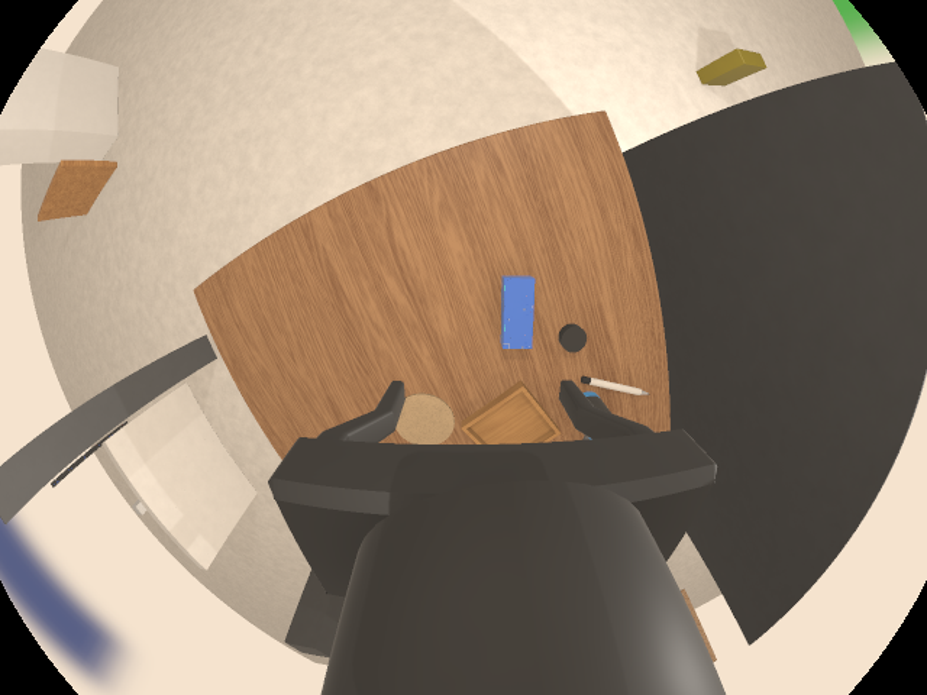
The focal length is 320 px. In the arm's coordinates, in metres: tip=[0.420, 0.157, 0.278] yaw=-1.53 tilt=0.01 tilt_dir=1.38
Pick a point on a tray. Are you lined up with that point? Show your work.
Tray: pixel (512, 420)
Spot straight below the gripper: (472, 293)
Gap right in the image ~ 0.064 m
Gap up in the image ~ -0.198 m
Image right, in the arm's axes = (cos(yaw), sin(yaw)) = (cos(-1.53), sin(-1.53)) = (0.041, -0.999)
Image up, in the arm's axes = (-sin(yaw), cos(yaw)) = (0.999, 0.041)
Move = gap right * image right + gap up * image up = 0.064 * (0.041, -0.999) + (-0.198) * (0.999, 0.041) = (-0.195, -0.072) m
New position = tip + move = (0.420, 0.157) + (-0.195, -0.072) = (0.225, 0.085) m
Length of the move = sqrt((-0.195)**2 + (-0.072)**2) = 0.208 m
Lined up (within 0.02 m)? 0.208 >= 0.02, so no
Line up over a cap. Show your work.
Cap: pixel (572, 338)
Spot straight below the gripper: (472, 293)
Gap right in the image ~ 0.141 m
Gap up in the image ~ -0.057 m
Image right, in the arm's axes = (cos(yaw), sin(yaw)) = (cos(-1.53), sin(-1.53)) = (0.041, -0.999)
Image up, in the arm's axes = (-sin(yaw), cos(yaw)) = (0.999, 0.041)
Move = gap right * image right + gap up * image up = 0.141 * (0.041, -0.999) + (-0.057) * (0.999, 0.041) = (-0.051, -0.143) m
New position = tip + move = (0.420, 0.157) + (-0.051, -0.143) = (0.369, 0.014) m
Length of the move = sqrt((-0.051)**2 + (-0.143)**2) = 0.152 m
Lined up before the move (within 0.02 m)? 0.152 >= 0.02, so no
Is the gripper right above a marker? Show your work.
Marker: pixel (613, 385)
Spot straight below the gripper: (472, 293)
Gap right in the image ~ 0.223 m
Gap up in the image ~ -0.136 m
Image right, in the arm's axes = (cos(yaw), sin(yaw)) = (cos(-1.53), sin(-1.53)) = (0.041, -0.999)
Image up, in the arm's axes = (-sin(yaw), cos(yaw)) = (0.999, 0.041)
Move = gap right * image right + gap up * image up = 0.223 * (0.041, -0.999) + (-0.136) * (0.999, 0.041) = (-0.127, -0.228) m
New position = tip + move = (0.420, 0.157) + (-0.127, -0.228) = (0.293, -0.071) m
Length of the move = sqrt((-0.127)**2 + (-0.228)**2) = 0.261 m
Lined up (within 0.02 m)? 0.261 >= 0.02, so no
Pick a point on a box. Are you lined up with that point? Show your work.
Box: pixel (517, 312)
Spot straight below the gripper: (472, 293)
Gap right in the image ~ 0.057 m
Gap up in the image ~ -0.018 m
Image right, in the arm's axes = (cos(yaw), sin(yaw)) = (cos(-1.53), sin(-1.53)) = (0.041, -0.999)
Image up, in the arm's axes = (-sin(yaw), cos(yaw)) = (0.999, 0.041)
Move = gap right * image right + gap up * image up = 0.057 * (0.041, -0.999) + (-0.018) * (0.999, 0.041) = (-0.016, -0.058) m
New position = tip + move = (0.420, 0.157) + (-0.016, -0.058) = (0.404, 0.099) m
Length of the move = sqrt((-0.016)**2 + (-0.058)**2) = 0.060 m
Lined up (within 0.02 m)? 0.060 >= 0.02, so no
